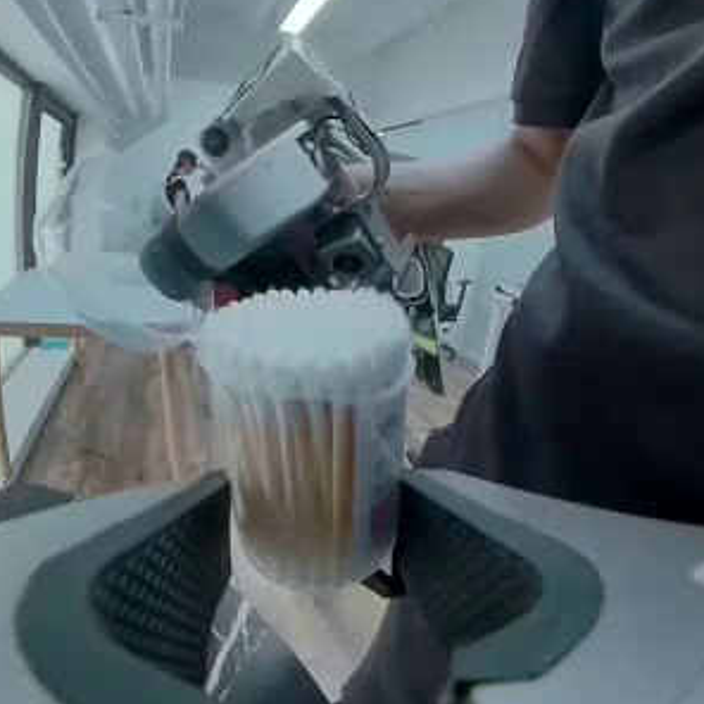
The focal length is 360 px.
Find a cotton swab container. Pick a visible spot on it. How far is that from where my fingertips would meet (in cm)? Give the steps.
Where the fingertips would meet: pixel (336, 469), depth ≈ 11.0 cm
Cotton swab container: pixel (305, 369), depth ≈ 6.7 cm
Forward = object depth - fingertip depth = 6.7 - 11.0 = -4.3 cm
Right of the fingertips ≈ -0.9 cm
Down from the fingertips ≈ -4.1 cm
Total distance = √(forward² + right² + down²) = √((-4.3)² + (-0.9)² + (-4.1)²) = 6.0 cm
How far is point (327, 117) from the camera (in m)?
0.183
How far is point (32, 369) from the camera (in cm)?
181.2
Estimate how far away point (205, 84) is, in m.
3.641
